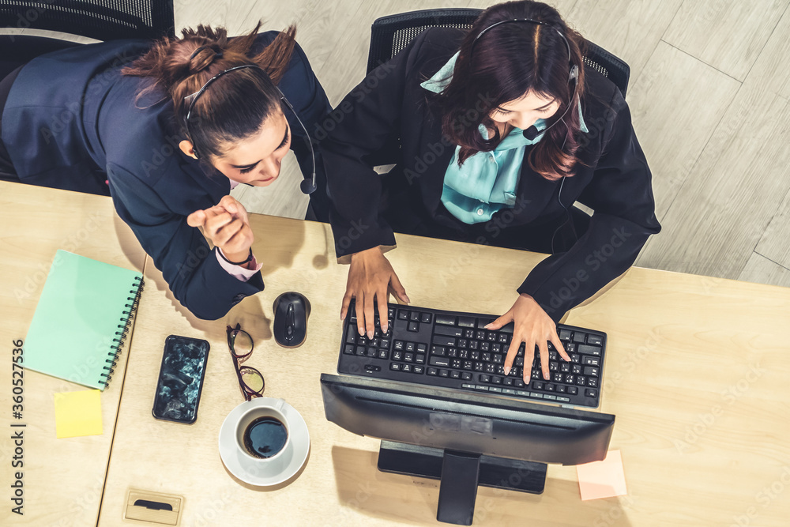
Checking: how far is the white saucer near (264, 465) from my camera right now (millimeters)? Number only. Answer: 1119
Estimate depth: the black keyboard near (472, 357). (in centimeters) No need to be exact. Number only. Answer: 114
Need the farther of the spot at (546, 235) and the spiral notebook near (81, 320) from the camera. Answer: spot at (546, 235)
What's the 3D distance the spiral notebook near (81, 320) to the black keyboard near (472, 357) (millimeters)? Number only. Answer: 642
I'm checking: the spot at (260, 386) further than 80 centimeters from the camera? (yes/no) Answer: Yes.
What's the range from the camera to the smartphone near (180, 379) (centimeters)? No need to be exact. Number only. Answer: 118
